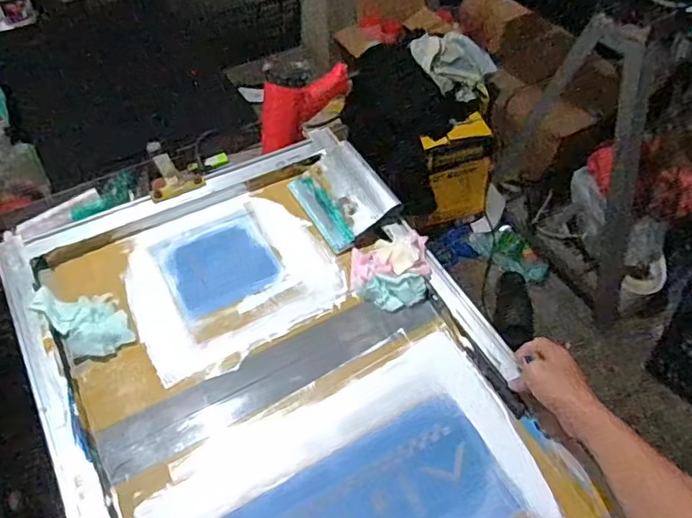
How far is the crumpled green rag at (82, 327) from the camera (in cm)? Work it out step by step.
Edges: (30, 309), (123, 309)
Real size ≈ 12.2 cm
Size in pixels = 123 - 30 = 93 px
Focal length ≈ 560 px
Distance from the camera = focal length * real size / size in pixels = 560 * 12.2 / 93 = 73.5 cm
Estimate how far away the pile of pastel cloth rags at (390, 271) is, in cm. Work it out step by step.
Edges: (350, 271), (431, 271)
Real size ≈ 11.3 cm
Size in pixels = 431 - 350 = 81 px
Distance from the camera = focal length * real size / size in pixels = 560 * 11.3 / 81 = 78.1 cm
